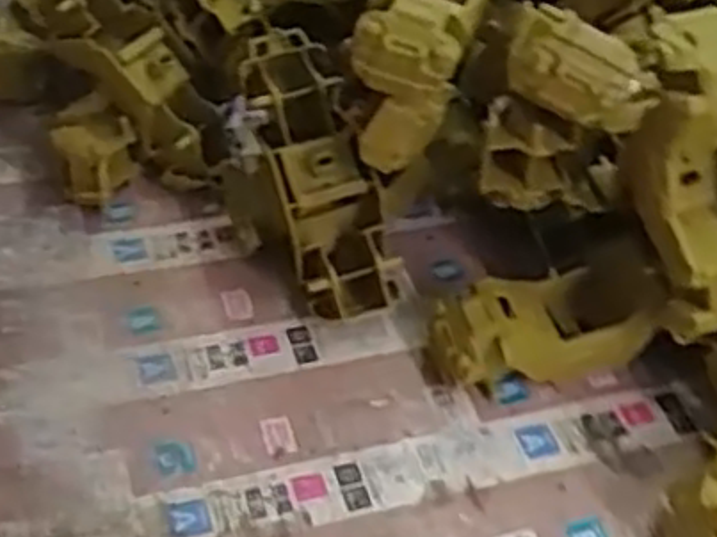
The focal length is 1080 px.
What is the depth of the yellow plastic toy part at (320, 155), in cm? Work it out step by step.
Edges: (253, 30), (365, 313)
Real span: about 18.3 cm
Span in the image = sqrt((365 - 253)^2 + (313 - 30)^2) = 304 px
Distance = focal length * real span / span in the image = 1080 * 18.3 / 304 = 65.0 cm
